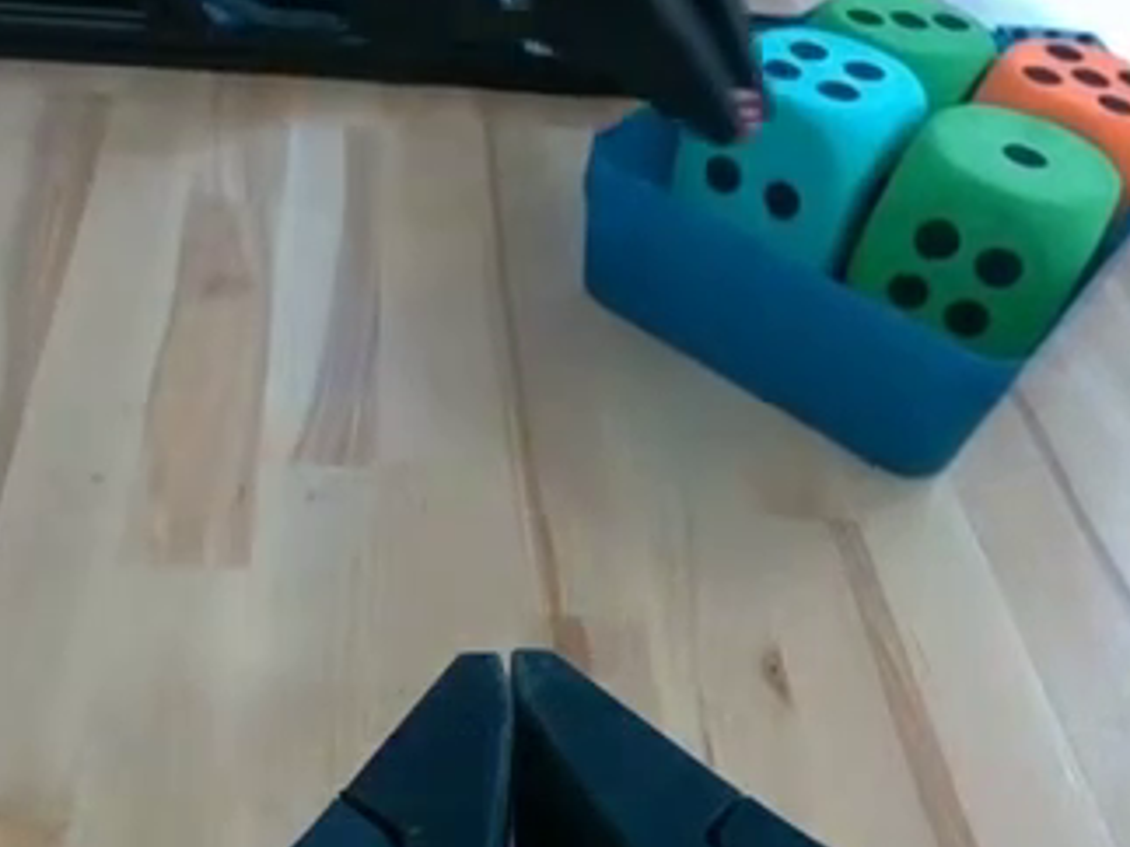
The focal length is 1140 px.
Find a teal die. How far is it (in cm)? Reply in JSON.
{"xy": [788, 180], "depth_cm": 46.5}
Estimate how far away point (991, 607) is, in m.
0.396
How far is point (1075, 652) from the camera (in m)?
0.385
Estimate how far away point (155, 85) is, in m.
0.584
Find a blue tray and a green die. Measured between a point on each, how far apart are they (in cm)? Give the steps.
Blue tray: at (802, 341), depth ≈ 42.9 cm
Green die: at (991, 218), depth ≈ 42.7 cm
Gap in the image plane ≈ 8.5 cm
Depth gap = 42.9 − 42.7 = 0.2 cm
Straight-line distance = √(gap in the image plane² + depth gap²) = √(8.5² + 0.2²) = 8.5 cm
